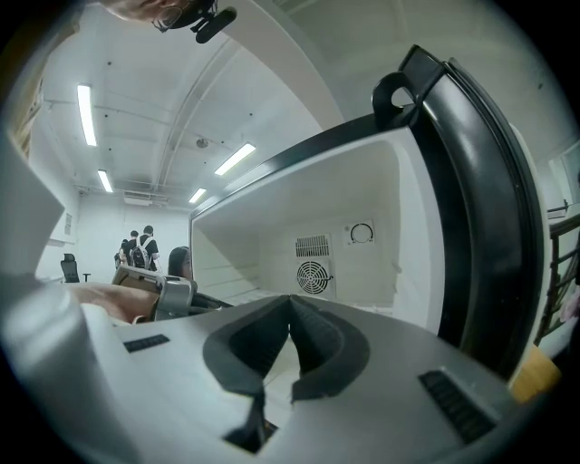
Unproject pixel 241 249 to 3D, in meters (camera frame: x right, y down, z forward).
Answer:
(-0.129, 0.052, 0.353)

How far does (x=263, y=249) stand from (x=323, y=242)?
0.185m

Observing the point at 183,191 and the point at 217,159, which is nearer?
the point at 217,159

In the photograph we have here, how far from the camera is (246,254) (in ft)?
1.192

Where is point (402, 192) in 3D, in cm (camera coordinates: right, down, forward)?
(8.4, -2.8, 8.3)

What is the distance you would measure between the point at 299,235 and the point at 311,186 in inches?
8.16

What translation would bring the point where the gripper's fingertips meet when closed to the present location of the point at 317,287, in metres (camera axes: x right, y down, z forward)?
(0.071, 0.080, 0.192)

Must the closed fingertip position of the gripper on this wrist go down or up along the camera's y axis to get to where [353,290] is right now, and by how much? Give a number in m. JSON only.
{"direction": "down", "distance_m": 0.073}

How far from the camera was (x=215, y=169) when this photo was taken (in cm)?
348.2

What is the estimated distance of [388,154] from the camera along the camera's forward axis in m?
0.083

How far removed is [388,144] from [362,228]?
20.7 cm

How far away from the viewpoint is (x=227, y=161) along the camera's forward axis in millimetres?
2245

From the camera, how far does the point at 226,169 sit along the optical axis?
8.199ft

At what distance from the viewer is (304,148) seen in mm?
108

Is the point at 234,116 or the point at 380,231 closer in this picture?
the point at 380,231

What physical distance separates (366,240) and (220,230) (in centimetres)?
32.2

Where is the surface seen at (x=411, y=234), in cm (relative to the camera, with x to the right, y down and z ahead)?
(8.9, 0.3, 8.0)

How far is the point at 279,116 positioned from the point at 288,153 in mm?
2966

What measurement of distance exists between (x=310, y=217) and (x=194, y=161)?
4.097 metres

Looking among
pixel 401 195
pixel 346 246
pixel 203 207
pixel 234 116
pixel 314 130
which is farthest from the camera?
pixel 314 130

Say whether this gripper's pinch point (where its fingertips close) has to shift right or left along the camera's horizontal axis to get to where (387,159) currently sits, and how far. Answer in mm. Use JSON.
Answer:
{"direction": "right", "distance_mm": 86}

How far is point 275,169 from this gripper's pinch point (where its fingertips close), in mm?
115

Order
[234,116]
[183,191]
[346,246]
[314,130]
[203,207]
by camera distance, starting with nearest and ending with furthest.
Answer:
[203,207] → [346,246] → [234,116] → [314,130] → [183,191]

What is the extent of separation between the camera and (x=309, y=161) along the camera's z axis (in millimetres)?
107

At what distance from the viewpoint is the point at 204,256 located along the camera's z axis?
0.894 ft

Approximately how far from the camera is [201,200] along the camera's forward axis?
4447 millimetres
